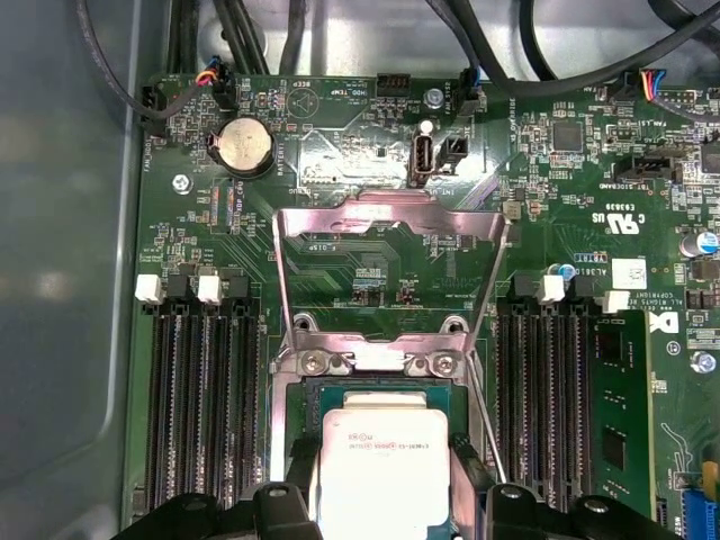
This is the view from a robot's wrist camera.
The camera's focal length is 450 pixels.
Tell me the distance from the viewpoint to the thin locking lever at (x=489, y=432).
1) 0.16 m
2) 0.27 m
-> 1
In the actual world, the cpu cover at (x=388, y=217) is how far from the coin battery at (x=244, y=147)?
1) 0.08 m
2) 0.13 m
-> 1
Distance of the cpu cover at (x=388, y=217) from camera < 0.06 m?
1) Yes
2) No
-> 2
The surface at (x=91, y=200) to the thin locking lever at (x=489, y=432), how far?
1) 0.29 m
2) 0.16 m
3) 0.08 m
4) 0.04 m
-> 2
Estimate how far from the lens the coin battery at (x=244, y=147) is.
1) 0.16 m
2) 0.65 m
3) 0.41 m
4) 0.26 m
-> 1
The surface at (x=91, y=200) or the surface at (x=543, y=52): which one is nearer the camera?
1) the surface at (x=91, y=200)
2) the surface at (x=543, y=52)
-> 1
Along the viewing direction, how far away is the surface at (x=513, y=325)?
1) 0.16 m
2) 0.09 m
3) 0.29 m
-> 1
